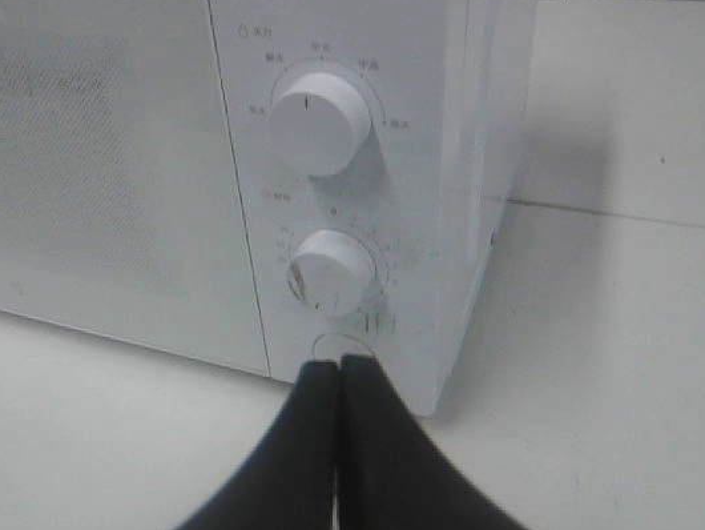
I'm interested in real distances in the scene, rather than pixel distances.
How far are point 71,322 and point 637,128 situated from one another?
52.1cm

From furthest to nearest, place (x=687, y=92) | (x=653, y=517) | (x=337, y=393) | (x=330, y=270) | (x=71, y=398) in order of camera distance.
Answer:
1. (x=687, y=92)
2. (x=71, y=398)
3. (x=653, y=517)
4. (x=330, y=270)
5. (x=337, y=393)

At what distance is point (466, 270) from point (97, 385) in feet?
0.743

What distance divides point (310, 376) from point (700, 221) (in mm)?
486

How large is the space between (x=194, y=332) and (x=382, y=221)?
0.149m

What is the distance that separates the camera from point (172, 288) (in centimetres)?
35.8

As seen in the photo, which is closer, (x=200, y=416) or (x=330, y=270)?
(x=330, y=270)

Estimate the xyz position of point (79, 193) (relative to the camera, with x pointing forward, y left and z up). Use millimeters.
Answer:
(340, 141, 37)

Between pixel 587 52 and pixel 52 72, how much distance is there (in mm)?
673

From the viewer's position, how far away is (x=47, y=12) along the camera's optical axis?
0.278 meters

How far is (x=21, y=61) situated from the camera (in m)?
0.300

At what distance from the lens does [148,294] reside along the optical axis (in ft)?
1.212

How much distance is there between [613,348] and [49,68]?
345mm

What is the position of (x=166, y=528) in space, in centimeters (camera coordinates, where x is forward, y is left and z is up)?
(32.3, 8.8, -12.5)

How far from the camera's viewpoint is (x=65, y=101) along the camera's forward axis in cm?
30.5

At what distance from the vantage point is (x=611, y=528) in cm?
31.7

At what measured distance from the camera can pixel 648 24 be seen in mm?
874

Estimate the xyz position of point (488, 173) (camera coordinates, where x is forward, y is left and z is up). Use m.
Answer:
(0.380, -0.078, 0.052)

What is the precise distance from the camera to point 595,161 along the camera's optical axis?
1.918ft

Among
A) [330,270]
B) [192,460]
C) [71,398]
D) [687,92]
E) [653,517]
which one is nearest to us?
[330,270]

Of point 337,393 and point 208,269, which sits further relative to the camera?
point 208,269

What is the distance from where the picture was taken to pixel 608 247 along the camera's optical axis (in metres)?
0.494

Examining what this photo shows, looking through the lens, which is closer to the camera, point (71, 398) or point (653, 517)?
point (653, 517)
